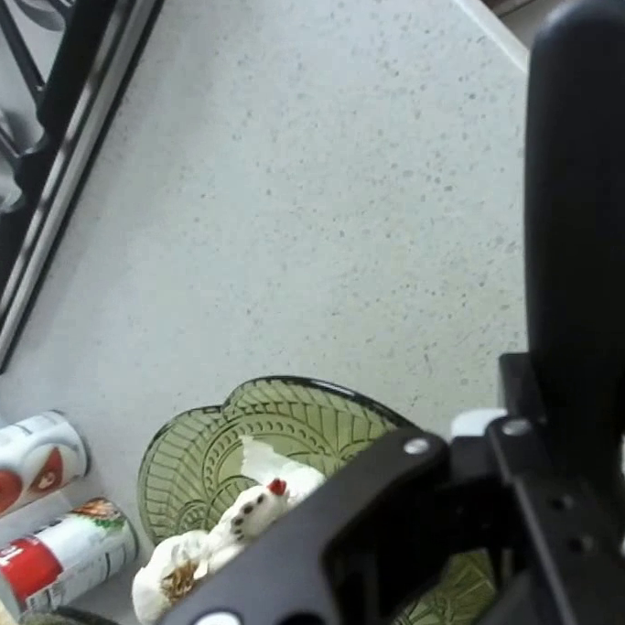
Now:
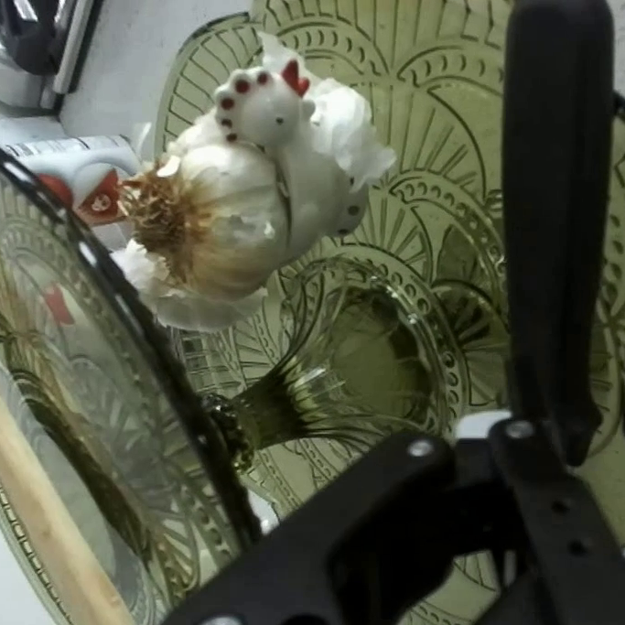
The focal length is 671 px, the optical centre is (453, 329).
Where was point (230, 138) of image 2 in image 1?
[239, 539]
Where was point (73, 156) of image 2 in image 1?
[18, 445]
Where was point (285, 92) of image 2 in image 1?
[274, 502]
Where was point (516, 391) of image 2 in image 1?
on the gripper
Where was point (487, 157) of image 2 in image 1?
hidden
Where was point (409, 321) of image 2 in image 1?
hidden
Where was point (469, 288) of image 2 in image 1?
hidden
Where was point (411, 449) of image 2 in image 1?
on the gripper
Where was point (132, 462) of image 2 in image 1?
out of view
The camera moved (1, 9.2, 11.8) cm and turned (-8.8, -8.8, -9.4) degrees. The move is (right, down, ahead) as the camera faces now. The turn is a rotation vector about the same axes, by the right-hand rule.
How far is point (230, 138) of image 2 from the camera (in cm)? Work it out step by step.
Same point in image 1: (239, 539)
Lens distortion: small
Without the rotation = (239, 539) rotated by (8.8, 8.8, 9.4) degrees = (332, 398)
Disparity in y = 398 - 138 = 260 px
Pixels from centre = 398 - 329 = 69 px
Depth = (focal length · move down - pixels from centre · move ahead) / disparity = (671 · 9.2 - 69 · 11.8) / 260 = (6173.2 - 814.2) / 260 = 5359 / 260 = 20.6 cm
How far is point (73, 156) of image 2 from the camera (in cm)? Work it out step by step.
Same point in image 1: (18, 445)
Lens distortion: small
Without the rotation = (18, 445) rotated by (8.8, 8.8, 9.4) degrees = (150, 278)
Disparity in y = 278 - 156 = 122 px
Pixels from centre = 278 - 329 = -51 px
Depth = (focal length · move down - pixels from centre · move ahead) / disparity = (671 · 9.2 - (-51) · 11.8) / 122 = (6173.2 - (-601.8)) / 122 = 6775 / 122 = 55.5 cm
